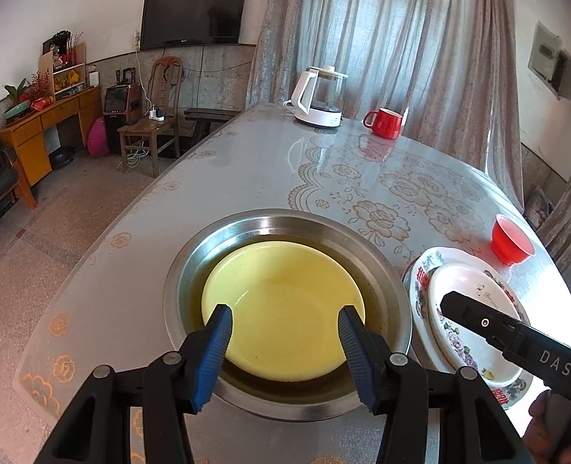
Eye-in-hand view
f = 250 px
Prompt: How far does the camera sit from the steel basin at [286, 404] in millimetres?
Response: About 103 mm

Prompt: the depth at the surface at [274, 86] in millimetres?
Response: About 1677 mm

Prompt: Estimate the true distance between the surface at [334, 173] and the steel basin at [286, 404]. Use millimetres.
Response: About 390 mm

Prompt: Ranking the surface at [334, 173] and the surface at [325, 253] by distance from the camera, which comes out farther?
Response: The surface at [334, 173]

Prompt: Distance, the surface at [288, 457] to the surface at [144, 247] in millimetres?
Response: About 238 mm

